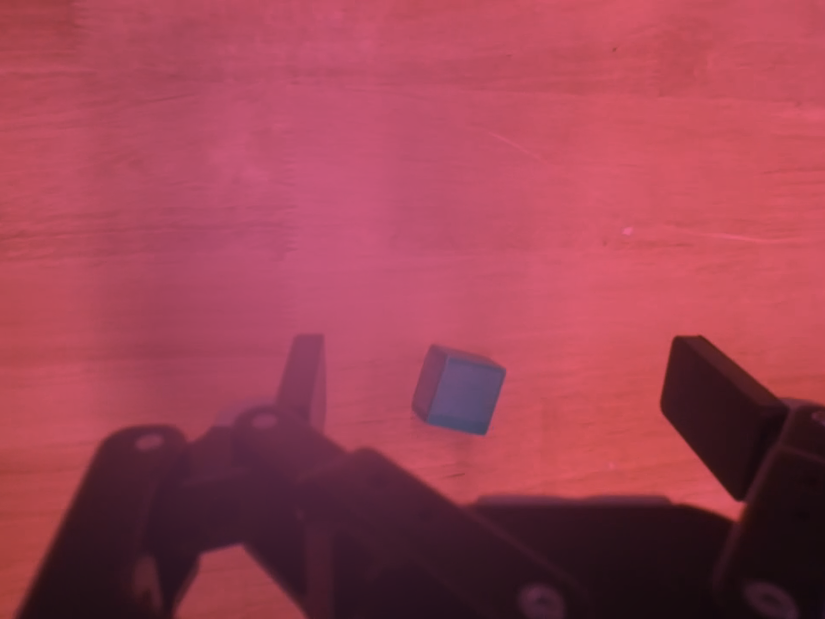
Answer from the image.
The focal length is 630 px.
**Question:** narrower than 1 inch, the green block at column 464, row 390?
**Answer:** no

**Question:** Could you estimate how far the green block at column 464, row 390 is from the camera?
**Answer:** The picture puts the green block at column 464, row 390 at a depth of 11.7 inches.

